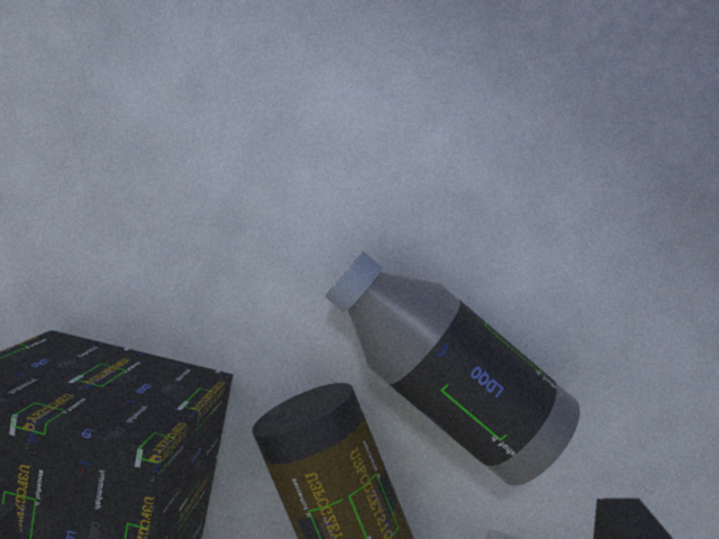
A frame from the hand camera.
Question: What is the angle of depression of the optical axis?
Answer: 80 degrees

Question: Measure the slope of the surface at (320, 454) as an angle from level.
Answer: 17 degrees

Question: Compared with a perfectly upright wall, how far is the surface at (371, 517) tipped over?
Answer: 50 degrees

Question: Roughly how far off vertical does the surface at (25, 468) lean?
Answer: 90 degrees

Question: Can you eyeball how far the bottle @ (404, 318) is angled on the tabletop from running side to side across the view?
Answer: 40 degrees

